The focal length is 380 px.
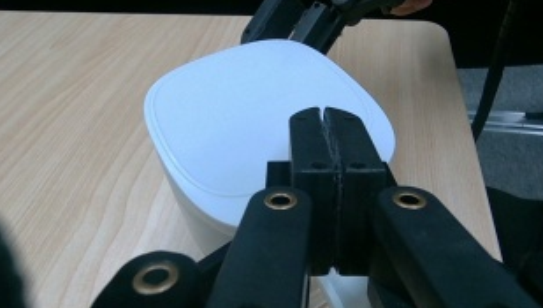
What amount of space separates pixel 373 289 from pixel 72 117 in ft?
1.056

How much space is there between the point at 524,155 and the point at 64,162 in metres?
1.185

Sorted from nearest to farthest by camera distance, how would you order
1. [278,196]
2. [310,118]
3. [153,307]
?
1. [153,307]
2. [278,196]
3. [310,118]

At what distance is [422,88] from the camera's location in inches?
12.57

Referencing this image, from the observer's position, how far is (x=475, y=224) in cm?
22.5

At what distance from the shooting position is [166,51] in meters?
0.396

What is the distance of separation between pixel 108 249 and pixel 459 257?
226mm

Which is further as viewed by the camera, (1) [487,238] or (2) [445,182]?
(2) [445,182]

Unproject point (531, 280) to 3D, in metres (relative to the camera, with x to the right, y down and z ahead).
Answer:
(0.040, 0.019, 0.056)

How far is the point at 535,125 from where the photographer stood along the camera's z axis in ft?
3.711

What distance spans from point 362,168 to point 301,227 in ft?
0.081

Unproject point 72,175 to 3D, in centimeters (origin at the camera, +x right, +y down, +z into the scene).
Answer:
(-14.4, 1.5, 28.6)

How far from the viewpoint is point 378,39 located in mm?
381

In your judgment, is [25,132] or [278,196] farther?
[25,132]

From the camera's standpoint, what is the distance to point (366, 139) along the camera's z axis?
9.7 cm

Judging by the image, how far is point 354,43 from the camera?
1.246 ft

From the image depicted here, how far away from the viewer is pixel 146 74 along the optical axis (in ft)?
1.208

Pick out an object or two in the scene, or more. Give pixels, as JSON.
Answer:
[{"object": "flat lid", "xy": [248, 122]}]
